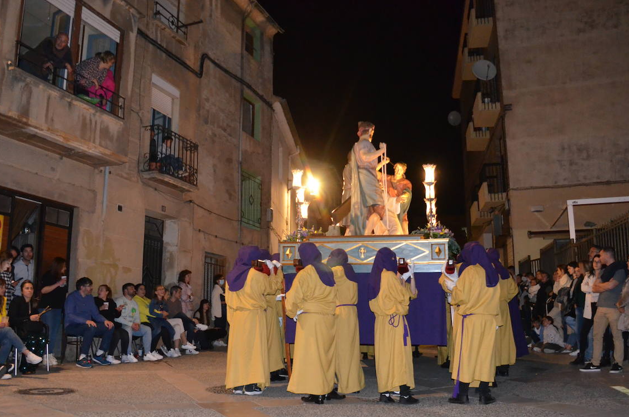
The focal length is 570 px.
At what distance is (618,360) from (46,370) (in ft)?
30.1

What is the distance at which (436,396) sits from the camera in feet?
24.0

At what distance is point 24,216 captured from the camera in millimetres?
10917

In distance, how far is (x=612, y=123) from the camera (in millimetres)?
18567

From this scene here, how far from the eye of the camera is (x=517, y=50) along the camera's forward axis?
19680 millimetres

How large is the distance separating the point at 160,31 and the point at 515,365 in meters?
11.6

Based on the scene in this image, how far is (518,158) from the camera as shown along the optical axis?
63.1 feet

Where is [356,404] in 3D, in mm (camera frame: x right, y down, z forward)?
(504, 2337, 6758)

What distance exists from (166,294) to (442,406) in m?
7.99

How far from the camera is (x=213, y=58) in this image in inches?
685

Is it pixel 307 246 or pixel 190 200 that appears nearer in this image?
pixel 307 246

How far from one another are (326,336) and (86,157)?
7.04 m

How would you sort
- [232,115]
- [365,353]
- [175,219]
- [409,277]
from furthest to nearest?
[232,115], [175,219], [365,353], [409,277]

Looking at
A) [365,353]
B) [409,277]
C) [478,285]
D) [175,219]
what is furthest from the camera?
[175,219]

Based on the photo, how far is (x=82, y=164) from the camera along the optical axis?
1196 cm

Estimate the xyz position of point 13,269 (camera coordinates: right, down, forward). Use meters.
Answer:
(-5.30, 1.08, 10.13)

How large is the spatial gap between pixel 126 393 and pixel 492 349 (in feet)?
14.8

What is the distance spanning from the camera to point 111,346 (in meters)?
10.5

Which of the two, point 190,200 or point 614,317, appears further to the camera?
point 190,200

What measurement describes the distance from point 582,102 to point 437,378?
1372 centimetres

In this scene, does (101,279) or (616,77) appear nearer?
(101,279)

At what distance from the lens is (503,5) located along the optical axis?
65.8 feet

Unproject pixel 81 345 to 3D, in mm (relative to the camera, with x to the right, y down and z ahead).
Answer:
(-4447, 2608, 10909)
